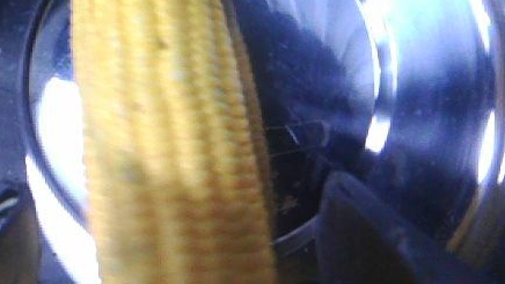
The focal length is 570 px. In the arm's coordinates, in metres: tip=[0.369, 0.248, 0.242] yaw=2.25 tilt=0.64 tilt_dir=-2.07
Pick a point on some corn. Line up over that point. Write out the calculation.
Corn: at (176, 159)
Where the gripper would land: (200, 216)
Offset right in the picture ≈ -0.006 m
Offset up in the picture ≈ 0.014 m
Picture right, in the arm's axes = (cos(yaw), sin(yaw)) = (cos(2.25), sin(2.25)) = (-0.628, 0.778)
Picture up, in the arm's axes = (-sin(yaw), cos(yaw)) = (-0.778, -0.628)
Move = offset right × picture right + offset up × picture up = -0.006 × (-0.628, 0.778) + 0.014 × (-0.778, -0.628) = (-0.007, -0.013) m
Goal = tip + move = (0.369, 0.248) + (-0.007, -0.013) = (0.362, 0.235) m
Length of the move = √((-0.007)² + (-0.013)²) = 0.015 m
Lined up to begin with (within 0.02 m)? 0.015 < 0.02, so yes
